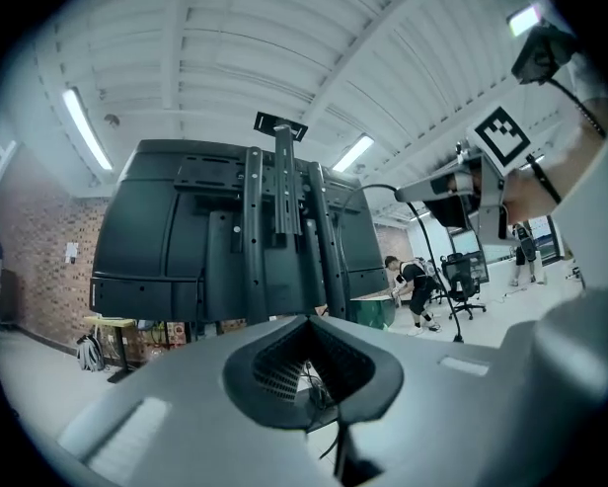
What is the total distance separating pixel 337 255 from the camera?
1.324ft

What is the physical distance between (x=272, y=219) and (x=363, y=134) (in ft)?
5.27

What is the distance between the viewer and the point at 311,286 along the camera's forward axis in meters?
0.45

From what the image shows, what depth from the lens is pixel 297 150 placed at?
5.958 ft

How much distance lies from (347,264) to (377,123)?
6.875ft

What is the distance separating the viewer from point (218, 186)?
366mm

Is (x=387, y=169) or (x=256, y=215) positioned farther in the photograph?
(x=387, y=169)

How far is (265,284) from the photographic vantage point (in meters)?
0.30

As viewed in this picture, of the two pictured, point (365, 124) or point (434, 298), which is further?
point (434, 298)

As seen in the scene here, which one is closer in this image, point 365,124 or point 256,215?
point 256,215

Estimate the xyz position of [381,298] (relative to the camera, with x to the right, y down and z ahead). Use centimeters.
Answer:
(133.8, 96.0, 232.2)

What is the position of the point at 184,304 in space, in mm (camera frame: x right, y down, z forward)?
(-300, 153, 300)

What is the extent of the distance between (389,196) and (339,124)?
2.48m

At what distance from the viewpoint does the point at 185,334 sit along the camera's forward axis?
1177 millimetres

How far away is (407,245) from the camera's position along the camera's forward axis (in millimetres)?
4594

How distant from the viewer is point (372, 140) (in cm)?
139.2

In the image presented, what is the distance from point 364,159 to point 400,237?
3422 mm

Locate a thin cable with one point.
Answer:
(336, 440)
